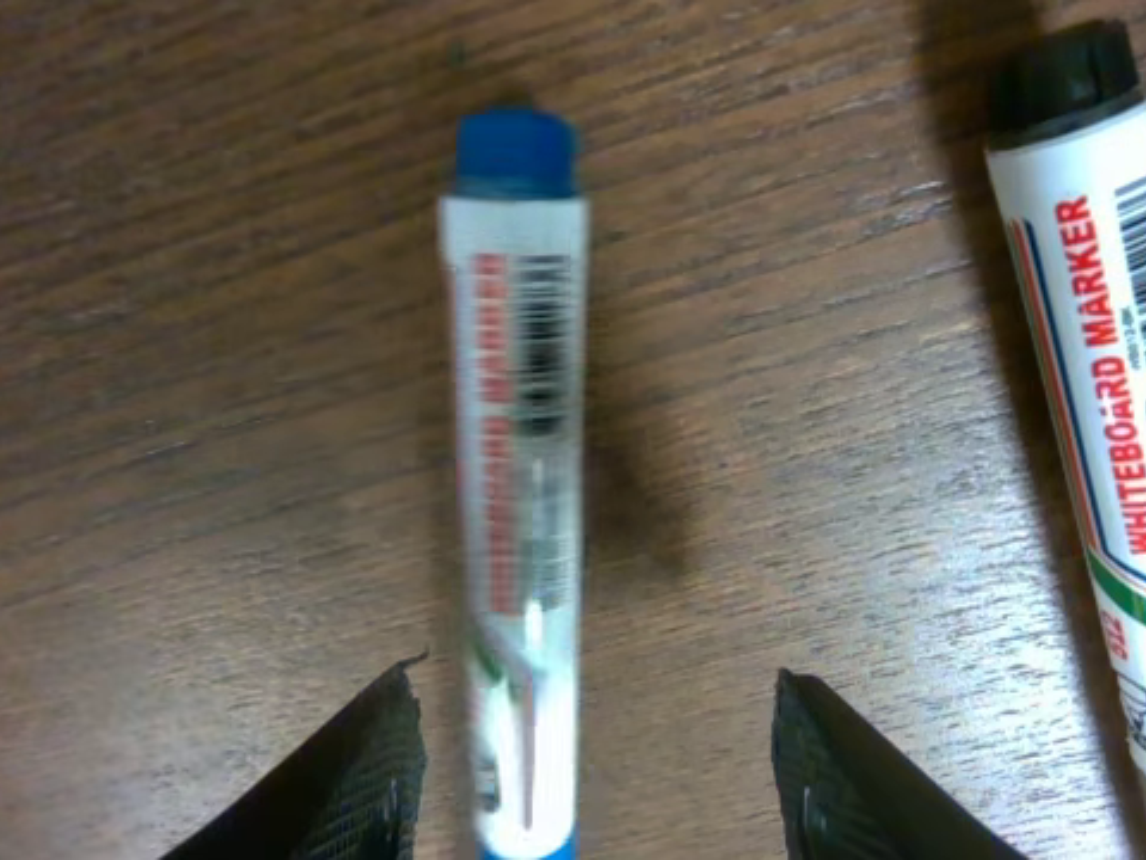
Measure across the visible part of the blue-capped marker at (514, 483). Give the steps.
True span ≈ 1.5 cm
Edge pixels: (459, 483), (581, 483)
Span in the image = 581 - 459 = 122 px
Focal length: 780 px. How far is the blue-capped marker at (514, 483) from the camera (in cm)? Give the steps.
Distance = focal length × true span / span in the image = 780 × 1.5 / 122 = 9.6 cm
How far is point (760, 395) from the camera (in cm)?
10.4
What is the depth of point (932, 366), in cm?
10.2
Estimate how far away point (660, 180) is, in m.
0.10
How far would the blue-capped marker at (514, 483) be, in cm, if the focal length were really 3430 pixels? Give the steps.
Distance = focal length × true span / span in the image = 3430 × 1.5 / 122 = 42.2 cm
